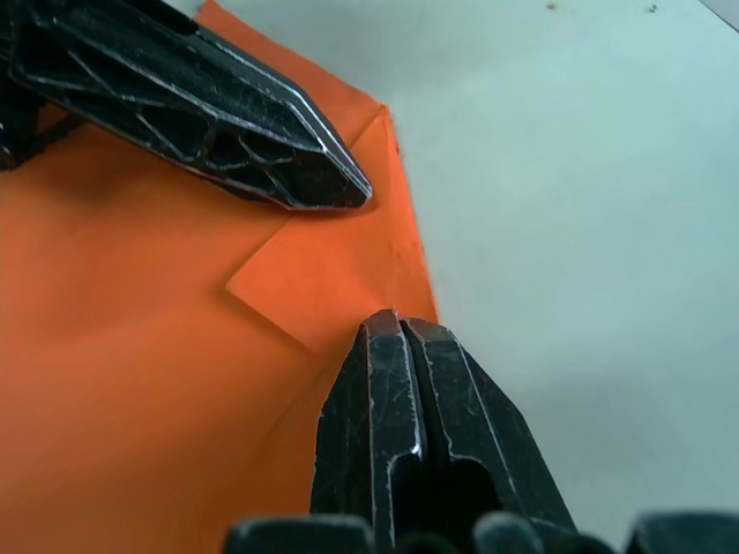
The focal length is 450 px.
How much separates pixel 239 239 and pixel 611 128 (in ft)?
0.35

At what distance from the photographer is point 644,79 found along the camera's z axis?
0.13m

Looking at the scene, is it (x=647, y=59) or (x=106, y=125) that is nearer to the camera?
(x=106, y=125)

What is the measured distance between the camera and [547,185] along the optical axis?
0.12 m

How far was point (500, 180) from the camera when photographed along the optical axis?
12.2cm

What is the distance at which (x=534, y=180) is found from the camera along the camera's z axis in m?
0.12

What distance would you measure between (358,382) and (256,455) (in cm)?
3.4

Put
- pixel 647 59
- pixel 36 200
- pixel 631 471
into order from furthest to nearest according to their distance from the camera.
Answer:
pixel 647 59, pixel 36 200, pixel 631 471

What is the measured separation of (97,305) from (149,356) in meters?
0.02

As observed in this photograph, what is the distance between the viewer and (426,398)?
67 mm

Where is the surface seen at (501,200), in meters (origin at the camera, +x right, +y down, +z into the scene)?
(0.035, -0.019, 0.119)

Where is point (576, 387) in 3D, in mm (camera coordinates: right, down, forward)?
(44, 24, 96)

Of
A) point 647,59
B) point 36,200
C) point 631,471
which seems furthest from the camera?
point 647,59

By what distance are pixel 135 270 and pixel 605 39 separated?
153mm

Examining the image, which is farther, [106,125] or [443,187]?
[443,187]

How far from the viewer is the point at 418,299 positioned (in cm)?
10.4

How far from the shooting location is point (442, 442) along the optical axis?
60 millimetres

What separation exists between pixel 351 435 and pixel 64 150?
0.361 ft

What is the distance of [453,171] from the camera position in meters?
0.12

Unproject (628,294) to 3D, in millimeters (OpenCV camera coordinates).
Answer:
(61, 5, 105)

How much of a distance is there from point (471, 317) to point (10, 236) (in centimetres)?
10.9

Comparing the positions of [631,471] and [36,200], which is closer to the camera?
[631,471]

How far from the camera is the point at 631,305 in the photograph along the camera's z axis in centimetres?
10.3
